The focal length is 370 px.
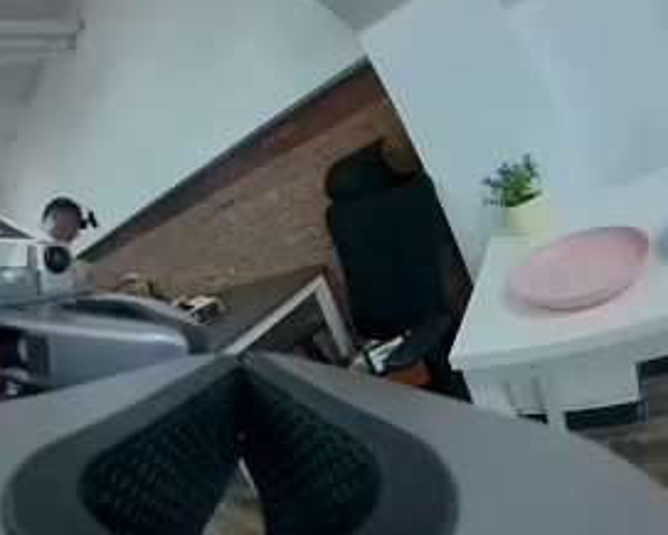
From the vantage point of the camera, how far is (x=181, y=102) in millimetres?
1593

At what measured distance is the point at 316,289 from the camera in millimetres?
1716

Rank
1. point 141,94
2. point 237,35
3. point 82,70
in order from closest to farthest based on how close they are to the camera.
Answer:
point 237,35 < point 141,94 < point 82,70

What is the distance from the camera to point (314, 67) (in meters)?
1.217

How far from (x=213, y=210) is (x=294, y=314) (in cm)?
78.5

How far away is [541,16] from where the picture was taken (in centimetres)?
92.5

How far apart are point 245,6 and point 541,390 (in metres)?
1.761

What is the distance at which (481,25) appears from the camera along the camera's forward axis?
87.1 cm

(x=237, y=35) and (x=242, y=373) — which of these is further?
(x=237, y=35)

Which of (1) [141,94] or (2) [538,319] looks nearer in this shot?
(2) [538,319]

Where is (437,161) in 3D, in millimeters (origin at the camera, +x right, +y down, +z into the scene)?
(322, -309, 1109)

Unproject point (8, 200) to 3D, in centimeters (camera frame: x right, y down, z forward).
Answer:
(-437.3, -69.9, 382.9)

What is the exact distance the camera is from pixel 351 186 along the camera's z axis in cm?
134.7

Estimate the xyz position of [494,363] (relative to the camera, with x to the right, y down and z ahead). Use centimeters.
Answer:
(24.5, 15.1, 58.2)

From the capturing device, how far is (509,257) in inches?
34.23

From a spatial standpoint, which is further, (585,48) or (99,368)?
(585,48)

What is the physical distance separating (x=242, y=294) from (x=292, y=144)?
0.774 metres

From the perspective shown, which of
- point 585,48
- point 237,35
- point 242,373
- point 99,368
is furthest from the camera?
point 237,35

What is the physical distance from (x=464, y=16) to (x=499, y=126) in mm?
321

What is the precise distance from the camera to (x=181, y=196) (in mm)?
2067

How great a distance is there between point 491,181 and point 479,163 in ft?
0.384

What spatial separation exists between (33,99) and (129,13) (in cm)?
190.6

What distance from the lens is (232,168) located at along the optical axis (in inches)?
70.12
